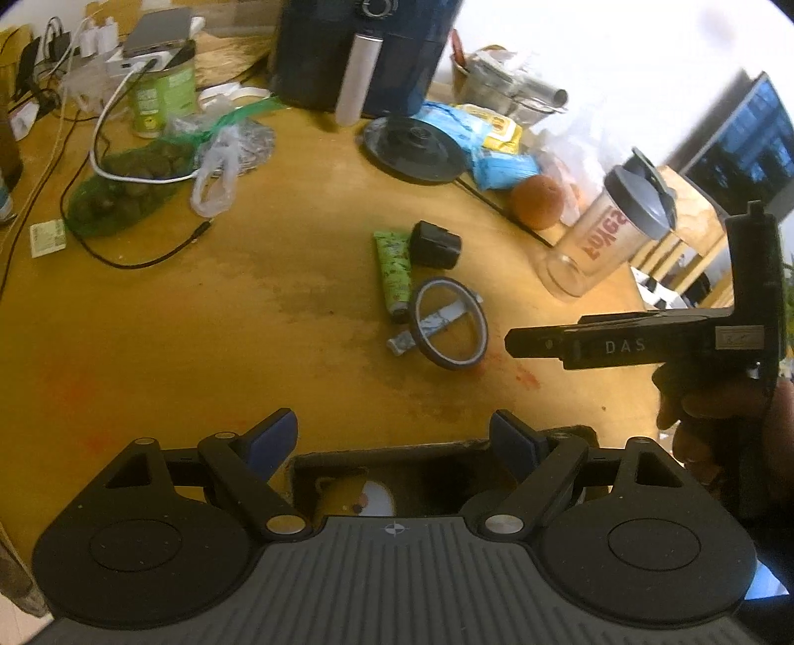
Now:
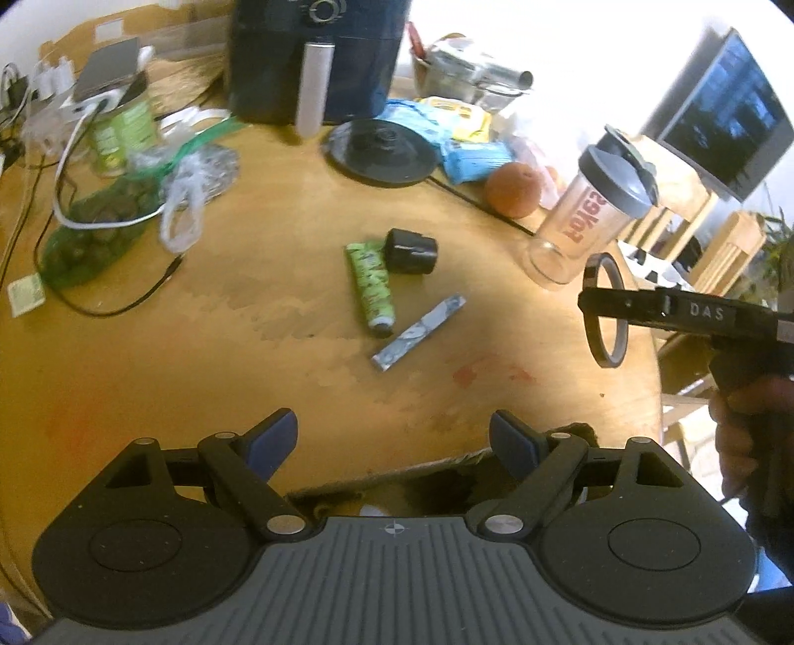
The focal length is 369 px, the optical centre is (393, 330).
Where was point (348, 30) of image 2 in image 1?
[396, 27]
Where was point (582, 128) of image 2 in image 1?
[608, 152]
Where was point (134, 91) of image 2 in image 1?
[183, 56]
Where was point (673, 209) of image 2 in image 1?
[687, 242]
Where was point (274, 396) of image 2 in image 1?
[286, 368]
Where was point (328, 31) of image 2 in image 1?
[377, 25]
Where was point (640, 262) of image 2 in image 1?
[651, 289]
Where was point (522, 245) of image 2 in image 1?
[540, 256]
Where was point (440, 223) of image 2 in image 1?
[464, 224]
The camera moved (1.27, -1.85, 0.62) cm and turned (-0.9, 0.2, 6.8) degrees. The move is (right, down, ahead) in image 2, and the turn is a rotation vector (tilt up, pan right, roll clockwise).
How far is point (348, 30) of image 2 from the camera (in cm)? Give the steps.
Match in image 1: (396, 27)
Lens distortion: too large to triangulate
Depth ≈ 34.3 cm
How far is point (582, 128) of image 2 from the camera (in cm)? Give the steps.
Match in image 1: (608, 152)
Lens distortion: too large to triangulate
Depth ≈ 48.4 cm
